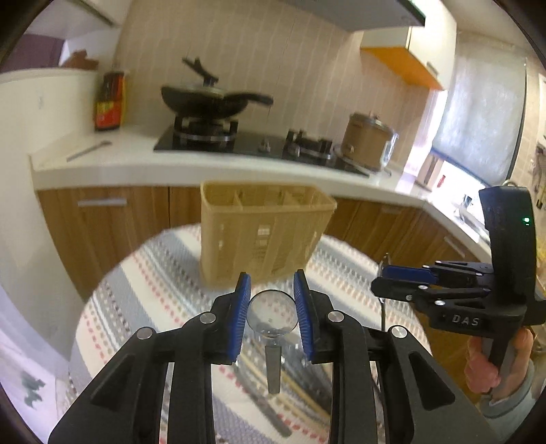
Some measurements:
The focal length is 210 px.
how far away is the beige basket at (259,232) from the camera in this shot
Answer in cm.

It's roughly 26 centimetres from the lens.

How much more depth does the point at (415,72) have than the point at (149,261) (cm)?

My estimate is 47 centimetres.

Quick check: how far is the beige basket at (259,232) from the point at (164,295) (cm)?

I'd say 17 centimetres.

